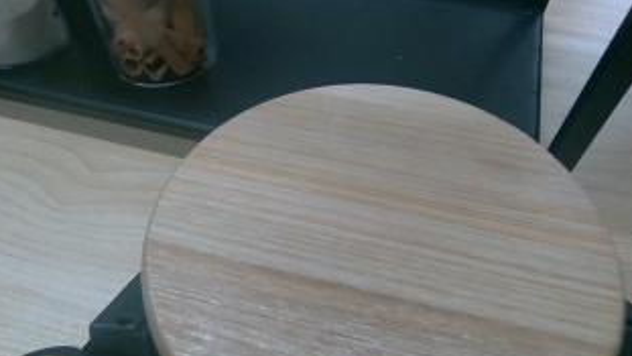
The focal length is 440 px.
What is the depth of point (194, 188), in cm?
8.2
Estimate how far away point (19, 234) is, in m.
0.208
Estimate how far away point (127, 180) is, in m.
0.228
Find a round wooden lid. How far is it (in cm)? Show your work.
Pixel: (385, 279)
Edges: (143, 285), (620, 285)
Size in the image = 620 - 143 = 477 px
True size: about 7.7 cm
Depth = focal length * true size / size in the image = 440 * 7.7 / 477 = 7.1 cm
